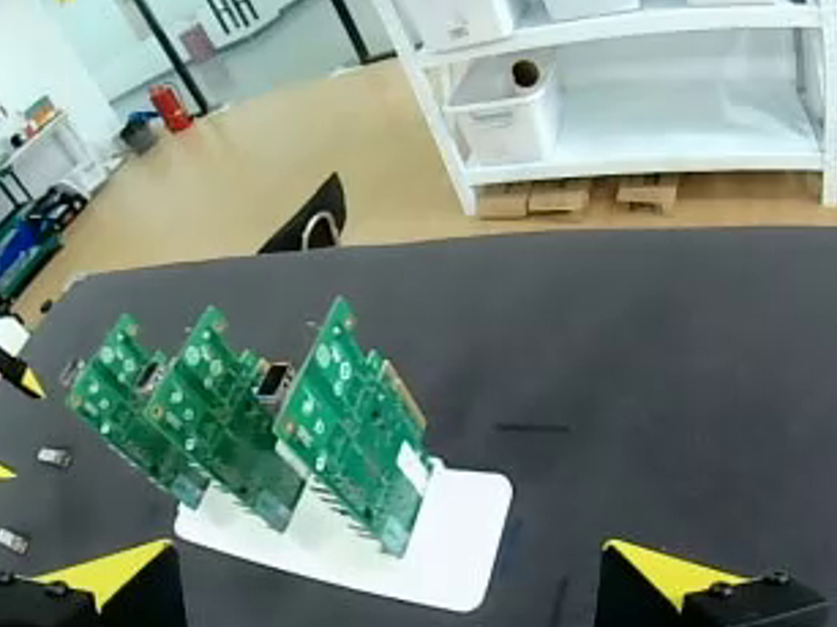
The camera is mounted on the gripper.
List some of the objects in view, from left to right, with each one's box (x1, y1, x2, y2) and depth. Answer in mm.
green circuit board: [68, 316, 210, 507]; 284 mm
green circuit board: [147, 305, 305, 532]; 257 mm
red fire extinguisher: [150, 85, 194, 134]; 3958 mm
white plastic board holder: [174, 461, 513, 613]; 283 mm
green circuit board: [278, 297, 428, 556]; 226 mm
white plastic storage bin: [444, 55, 562, 166]; 1438 mm
white metal shelf: [466, 76, 823, 185]; 1562 mm

